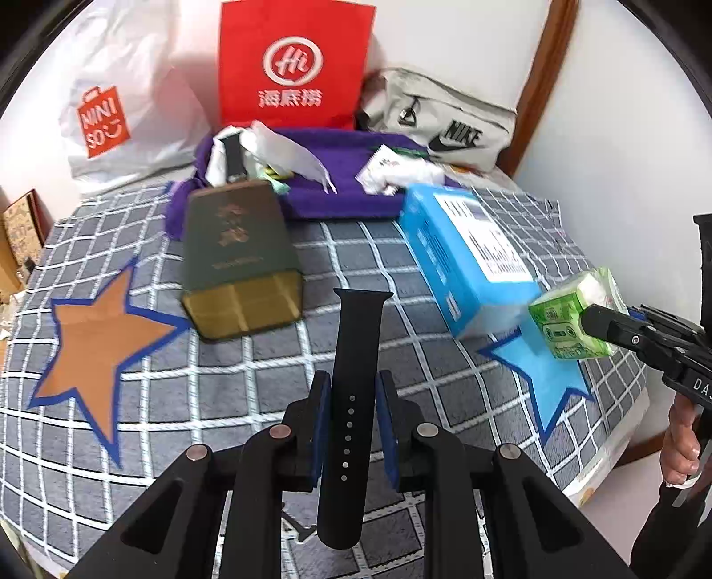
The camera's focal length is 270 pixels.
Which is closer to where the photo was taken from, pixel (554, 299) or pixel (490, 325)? pixel (554, 299)
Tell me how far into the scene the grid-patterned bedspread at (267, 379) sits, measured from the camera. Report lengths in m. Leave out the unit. 0.178
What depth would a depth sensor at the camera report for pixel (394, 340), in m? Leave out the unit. 0.214
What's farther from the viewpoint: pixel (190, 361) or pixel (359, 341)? pixel (190, 361)
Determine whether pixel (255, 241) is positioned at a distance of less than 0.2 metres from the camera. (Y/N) Y
